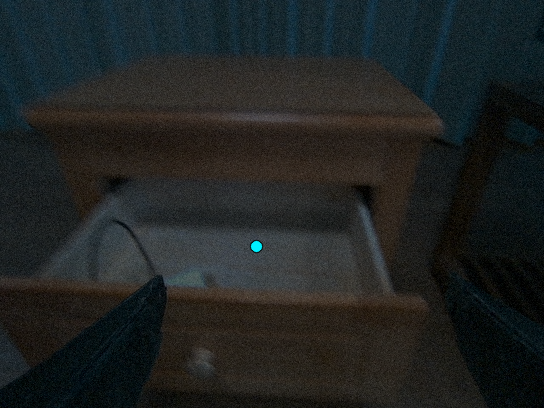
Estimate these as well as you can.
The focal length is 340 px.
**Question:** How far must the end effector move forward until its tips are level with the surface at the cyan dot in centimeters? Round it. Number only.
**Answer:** 31

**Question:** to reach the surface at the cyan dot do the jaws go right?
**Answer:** No

